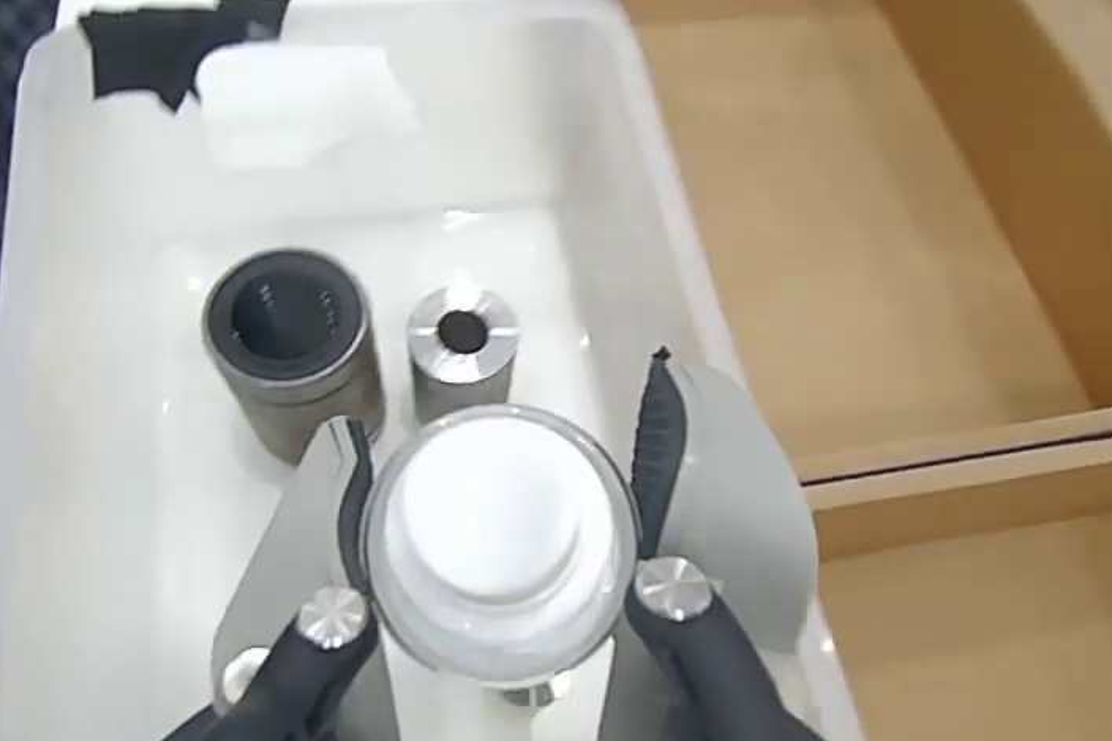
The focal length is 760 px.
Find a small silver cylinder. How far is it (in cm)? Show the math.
Position in the image: (460, 329)
Edges: (410, 357), (517, 345)
Size in pixels = √((517 - 410)² + (357 - 345)²) = 108 px
Real size ≈ 3.6 cm
Distance from the camera = focal length × real size / size in pixels = 760 × 3.6 / 108 = 25.3 cm
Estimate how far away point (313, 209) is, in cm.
32.3
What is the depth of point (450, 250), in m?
0.331
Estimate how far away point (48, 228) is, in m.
0.225
